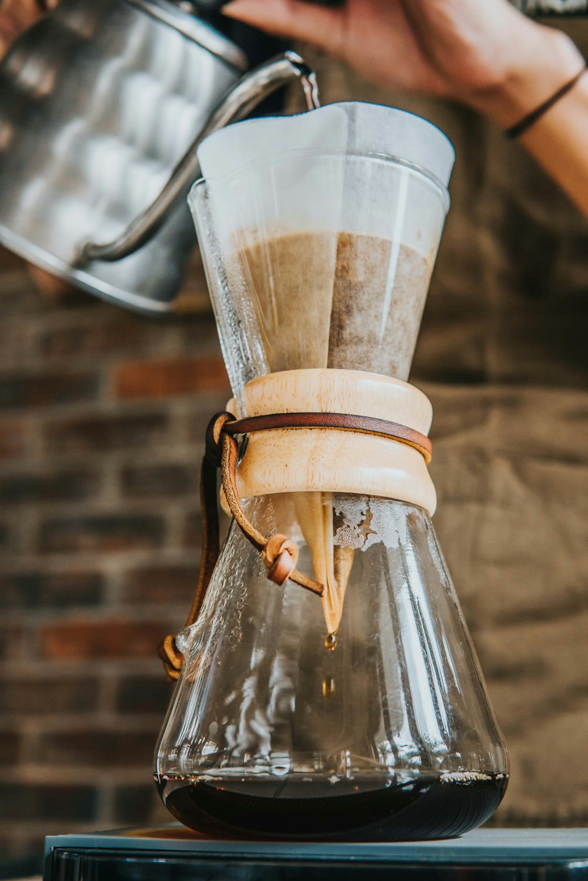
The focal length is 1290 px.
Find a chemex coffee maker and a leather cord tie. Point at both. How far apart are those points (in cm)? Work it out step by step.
Chemex coffee maker: pixel (324, 505), depth ≈ 41.2 cm
Leather cord tie: pixel (274, 544), depth ≈ 38.5 cm
Gap in the image plane ≈ 1.9 cm
Depth gap = 41.2 − 38.5 = 2.7 cm
Total distance = √(gap in the image plane² + depth gap²) = √(1.9² + 2.7²) = 3.3 cm
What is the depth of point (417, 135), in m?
0.45
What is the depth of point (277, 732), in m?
0.38
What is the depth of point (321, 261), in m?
0.43
